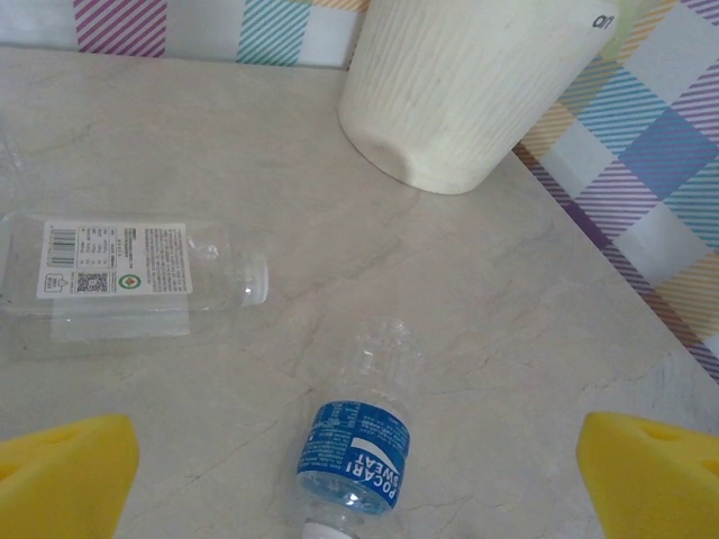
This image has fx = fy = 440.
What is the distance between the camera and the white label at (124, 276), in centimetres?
27.3 cm or so.
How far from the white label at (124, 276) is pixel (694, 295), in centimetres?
Close to 67.8 cm.
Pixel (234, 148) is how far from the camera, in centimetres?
Roughly 45.5 cm from the viewpoint.
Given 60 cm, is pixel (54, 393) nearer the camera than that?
Yes.
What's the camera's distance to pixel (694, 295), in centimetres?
Pixel (694, 295) sits about 58.6 cm away.
